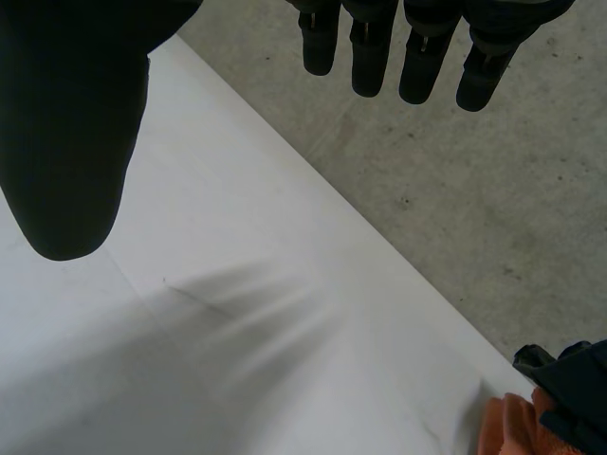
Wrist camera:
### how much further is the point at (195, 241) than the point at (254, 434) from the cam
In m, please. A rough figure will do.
0.09

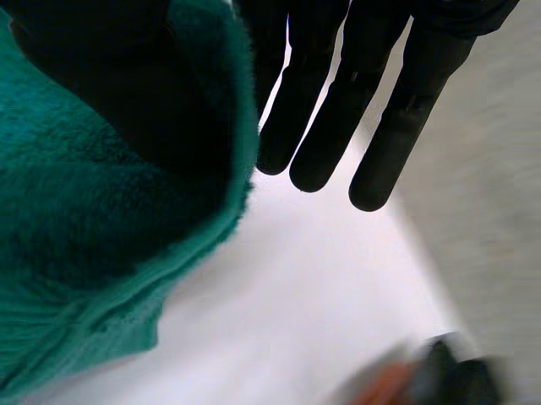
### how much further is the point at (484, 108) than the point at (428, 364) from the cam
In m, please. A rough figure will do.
0.19

